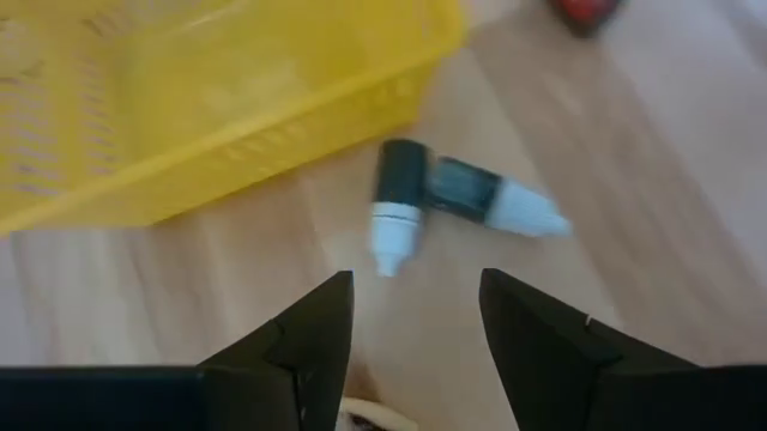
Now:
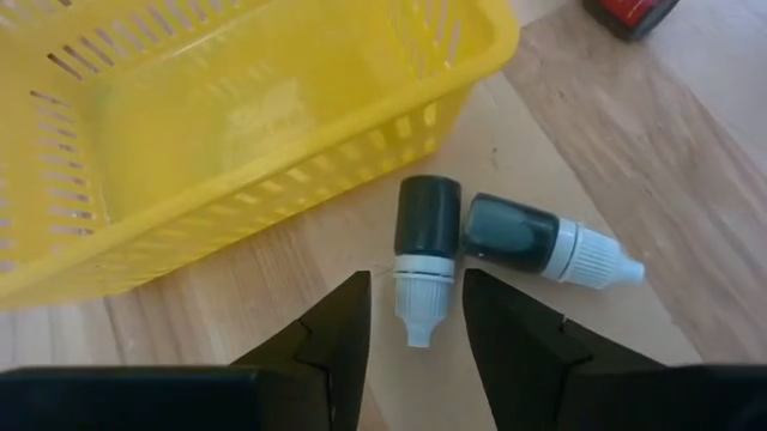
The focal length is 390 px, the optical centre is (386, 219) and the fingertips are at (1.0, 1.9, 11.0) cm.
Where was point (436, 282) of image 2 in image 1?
[404, 225]
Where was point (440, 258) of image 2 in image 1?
[409, 206]
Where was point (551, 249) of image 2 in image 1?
[494, 204]
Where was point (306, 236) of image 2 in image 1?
[302, 185]
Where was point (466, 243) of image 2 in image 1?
[430, 196]
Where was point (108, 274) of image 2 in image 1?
[133, 208]
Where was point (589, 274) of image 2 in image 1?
[523, 225]
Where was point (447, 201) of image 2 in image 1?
[416, 161]
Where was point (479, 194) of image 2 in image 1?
[442, 157]
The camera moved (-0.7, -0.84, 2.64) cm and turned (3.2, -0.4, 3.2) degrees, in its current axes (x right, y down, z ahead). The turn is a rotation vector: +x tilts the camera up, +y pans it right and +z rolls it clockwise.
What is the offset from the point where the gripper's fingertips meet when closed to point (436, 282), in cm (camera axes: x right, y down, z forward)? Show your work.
In image 1: (404, 225)
Lens distortion: small
Without the rotation = (404, 225) rotated by (-3.2, 0.4, -3.2) degrees = (408, 246)
Disparity in y = 246 - 282 = -36 px
Pixels from centre = 246 - 219 = 27 px
Depth = (focal length * move down - pixels from centre * move ahead) / disparity = (390 * (-0.84) - 27 * 2.64) / (-36) = (-327.6 - 71.28) / (-36) = -398.88 / (-36) = 11.1 cm
Right of the camera = (x - centre x) * depth / focal length = (436 - 386) * 11.1 / 390 = 1.4 cm
Down from the camera = (y - centre y) * depth / focal length = (282 - 219) * 11.1 / 390 = 1.8 cm
Offset = (right, down, depth) - fingertips = (1.4, 1.8, 11.1) - (1.0, 1.9, 11.0) = (0.4, -0.1, 0.1) cm
Between the fingers? yes
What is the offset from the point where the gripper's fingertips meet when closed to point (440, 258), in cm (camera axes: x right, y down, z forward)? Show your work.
In image 1: (409, 206)
Lens distortion: small
Without the rotation = (409, 206) rotated by (-3.2, 0.4, -3.2) degrees = (412, 226)
Disparity in y = 226 - 258 = -32 px
Pixels from centre = 226 - 219 = 7 px
Depth = (focal length * move down - pixels from centre * move ahead) / disparity = (390 * (-0.84) - 7 * 2.64) / (-32) = (-327.6 - 18.48) / (-32) = -346.08 / (-32) = 10.8 cm
Right of the camera = (x - centre x) * depth / focal length = (440 - 386) * 10.8 / 390 = 1.5 cm
Down from the camera = (y - centre y) * depth / focal length = (258 - 219) * 10.8 / 390 = 1.1 cm
Offset = (right, down, depth) - fingertips = (1.5, 1.1, 10.8) - (1.0, 1.9, 11.0) = (0.5, -0.8, -0.2) cm
Between the fingers? yes
